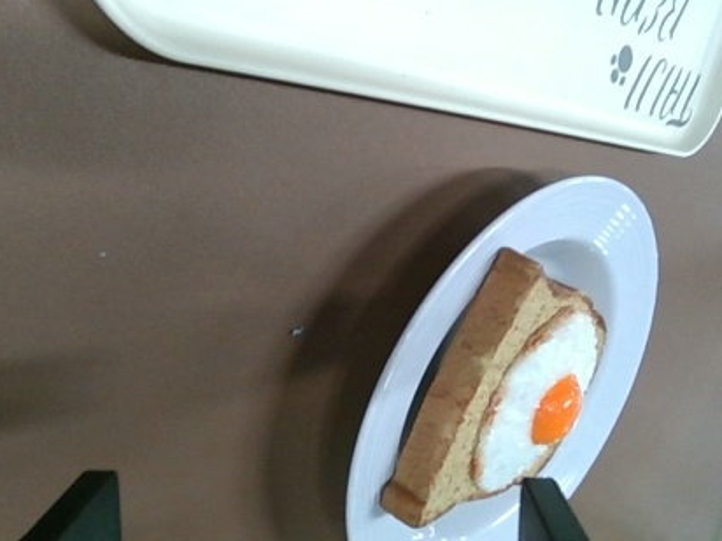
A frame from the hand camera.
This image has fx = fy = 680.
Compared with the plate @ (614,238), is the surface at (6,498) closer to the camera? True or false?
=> true
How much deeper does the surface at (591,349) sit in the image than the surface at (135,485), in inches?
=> around 3.7 inches
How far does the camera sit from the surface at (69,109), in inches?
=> around 6.9 inches
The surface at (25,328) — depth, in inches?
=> around 7.4 inches
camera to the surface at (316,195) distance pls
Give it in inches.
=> around 9.4 inches
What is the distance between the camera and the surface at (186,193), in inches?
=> around 8.1 inches
